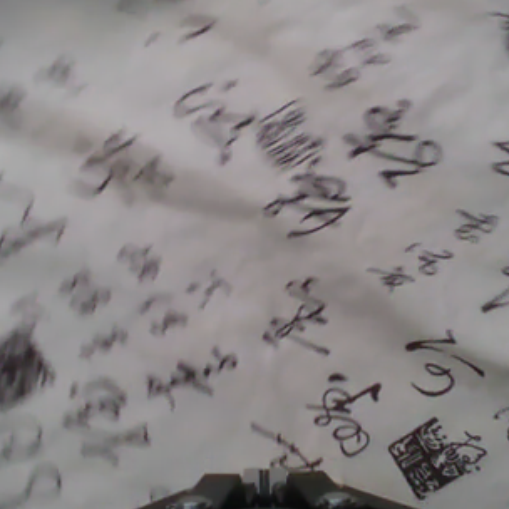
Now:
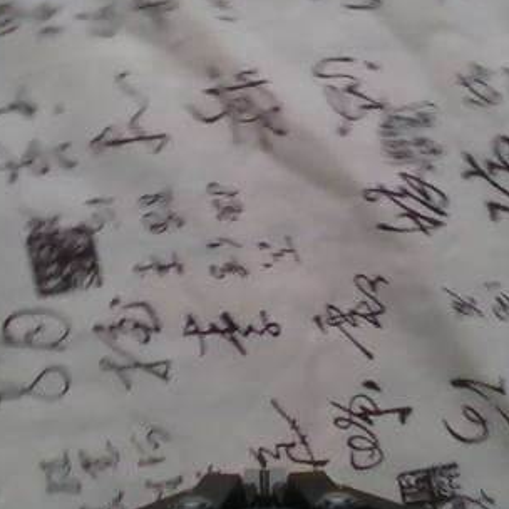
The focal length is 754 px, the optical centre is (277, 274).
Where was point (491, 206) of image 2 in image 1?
[385, 175]
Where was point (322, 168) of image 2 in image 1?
[218, 196]
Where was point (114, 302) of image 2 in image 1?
[73, 390]
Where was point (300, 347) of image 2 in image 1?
[260, 367]
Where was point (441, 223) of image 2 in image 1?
[346, 209]
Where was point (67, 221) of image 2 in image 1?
[1, 332]
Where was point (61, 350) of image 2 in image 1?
[40, 452]
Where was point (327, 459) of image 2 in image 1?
[320, 458]
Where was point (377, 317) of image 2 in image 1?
[320, 314]
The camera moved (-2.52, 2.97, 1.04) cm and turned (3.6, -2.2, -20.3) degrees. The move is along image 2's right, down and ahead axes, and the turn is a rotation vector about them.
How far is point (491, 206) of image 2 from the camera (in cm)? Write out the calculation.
In image 1: (385, 175)
Lens distortion: small
With the camera's turn undone = (385, 175) rotated by (-3.6, 2.2, 20.3) degrees = (433, 270)
Disparity in y = 270 - 206 = 64 px
Pixels from centre = 270 - 274 = -4 px
Depth = (focal length × move down - pixels from centre × move ahead) / disparity = (754 × 2.97 - (-4) × 1.04) / 64 = (2239.38 - (-4.16)) / 64 = 2243.54 / 64 = 35.1 cm
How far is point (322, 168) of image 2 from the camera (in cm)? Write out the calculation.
In image 1: (218, 196)
Lens distortion: small
With the camera's turn undone = (218, 196) rotated by (-3.6, 2.2, 20.3) degrees = (269, 232)
Disparity in y = 232 - 168 = 64 px
Pixels from centre = 232 - 274 = -42 px
Depth = (focal length × move down - pixels from centre × move ahead) / disparity = (754 × 2.97 - (-42) × 1.04) / 64 = (2239.38 - (-43.68)) / 64 = 2283.06 / 64 = 35.7 cm
